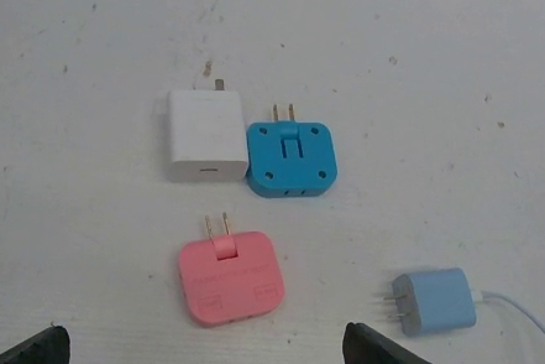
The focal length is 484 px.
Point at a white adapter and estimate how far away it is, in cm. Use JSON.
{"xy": [206, 135], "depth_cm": 32.4}
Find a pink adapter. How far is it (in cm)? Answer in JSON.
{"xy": [229, 278], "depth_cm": 31.2}
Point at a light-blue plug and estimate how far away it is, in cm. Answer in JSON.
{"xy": [435, 302], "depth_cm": 32.1}
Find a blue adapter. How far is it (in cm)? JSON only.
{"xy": [290, 159], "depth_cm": 34.8}
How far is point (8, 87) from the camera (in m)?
0.345
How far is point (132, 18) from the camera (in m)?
0.380
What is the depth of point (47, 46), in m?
0.360
